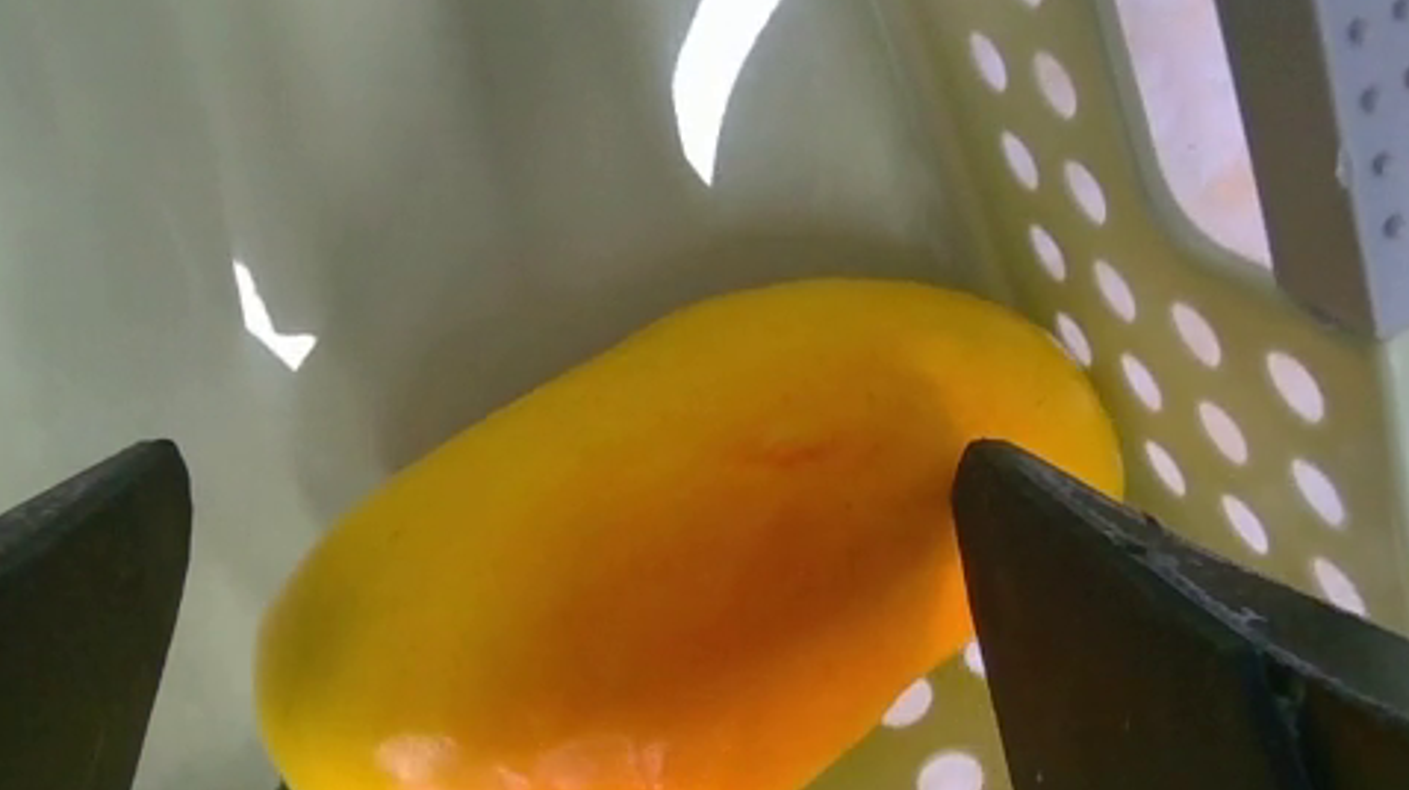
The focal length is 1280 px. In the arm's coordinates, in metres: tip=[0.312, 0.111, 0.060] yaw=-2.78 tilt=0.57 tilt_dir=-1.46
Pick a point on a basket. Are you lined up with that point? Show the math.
Basket: at (1295, 387)
Spot straight below the gripper: (551, 397)
Gap right in the image ≈ 0.074 m
Gap up in the image ≈ 0.014 m
Image right, in the arm's axes = (cos(yaw), sin(yaw)) = (cos(-2.78), sin(-2.78)) = (-0.935, -0.354)
Image up, in the arm's axes = (-sin(yaw), cos(yaw)) = (0.354, -0.935)
Move = gap right * image right + gap up * image up = 0.074 * (-0.935, -0.354) + 0.014 * (0.354, -0.935) = (-0.064, -0.039) m
Goal = tip + move = (0.312, 0.111) + (-0.064, -0.039) = (0.248, 0.072) m
Distance to move = sqrt((-0.064)^2 + (-0.039)^2) = 0.075 m
Lined up (within 0.02 m)? 0.075 >= 0.02, so no
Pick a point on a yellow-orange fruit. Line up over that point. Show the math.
Yellow-orange fruit: at (626, 608)
Spot straight below the gripper: (551, 397)
Gap right in the image ≈ 0.006 m
Gap up in the image ≈ -0.018 m
Image right, in the arm's axes = (cos(yaw), sin(yaw)) = (cos(-2.78), sin(-2.78)) = (-0.935, -0.354)
Image up, in the arm's axes = (-sin(yaw), cos(yaw)) = (0.354, -0.935)
Move = gap right * image right + gap up * image up = 0.006 * (-0.935, -0.354) + (-0.018) * (0.354, -0.935) = (-0.012, 0.015) m
Goal = tip + move = (0.312, 0.111) + (-0.012, 0.015) = (0.300, 0.126) m
Distance to move = sqrt((-0.012)^2 + 0.015^2) = 0.019 m
Lined up before the move (within 0.02 m)? 0.019 < 0.02, so yes
